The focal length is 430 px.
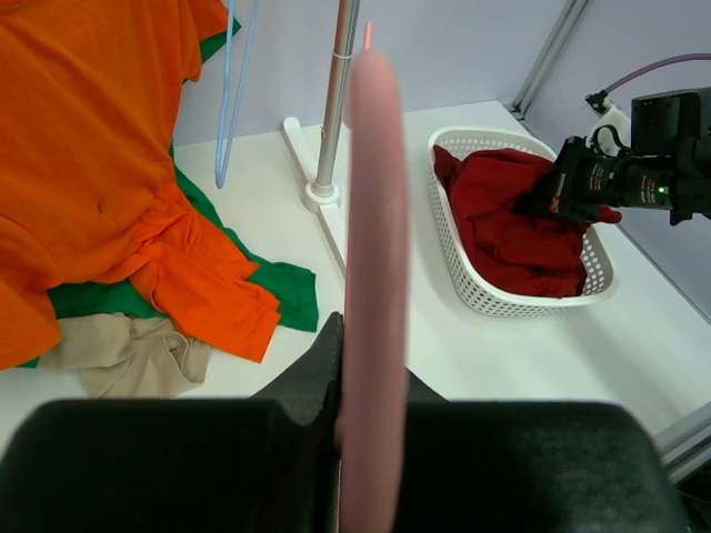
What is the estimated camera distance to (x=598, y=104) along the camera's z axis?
52.6 centimetres

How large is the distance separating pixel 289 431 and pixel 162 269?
56.2 centimetres

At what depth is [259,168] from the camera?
727mm

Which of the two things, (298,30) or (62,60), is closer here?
(62,60)

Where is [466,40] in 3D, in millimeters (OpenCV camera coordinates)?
(205, -433, 808)

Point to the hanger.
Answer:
(372,222)

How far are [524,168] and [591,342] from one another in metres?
0.280

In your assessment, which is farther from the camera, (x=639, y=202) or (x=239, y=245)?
(x=239, y=245)

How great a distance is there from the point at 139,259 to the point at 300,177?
0.297m

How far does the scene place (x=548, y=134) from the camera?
3.231 feet

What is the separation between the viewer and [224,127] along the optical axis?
729 mm

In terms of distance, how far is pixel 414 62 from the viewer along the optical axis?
0.799 m

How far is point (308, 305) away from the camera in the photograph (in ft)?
1.916

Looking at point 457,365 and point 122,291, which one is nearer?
point 122,291

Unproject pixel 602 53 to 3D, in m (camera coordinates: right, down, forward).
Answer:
(0.474, -0.419, 0.827)

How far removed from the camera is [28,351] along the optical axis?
0.359 metres

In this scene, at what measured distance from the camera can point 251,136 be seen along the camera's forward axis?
0.768 metres

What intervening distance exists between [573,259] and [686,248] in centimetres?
37.2
